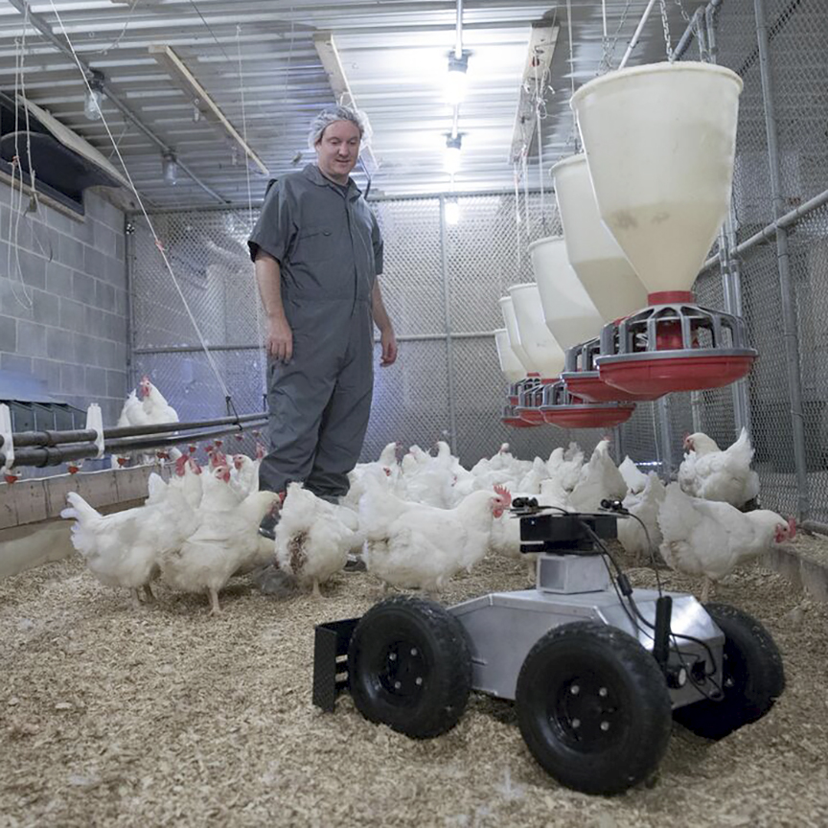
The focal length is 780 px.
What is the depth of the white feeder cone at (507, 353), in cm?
467.2
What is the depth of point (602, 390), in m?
2.22
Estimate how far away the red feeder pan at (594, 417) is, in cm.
273.0
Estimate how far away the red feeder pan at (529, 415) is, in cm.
352.0
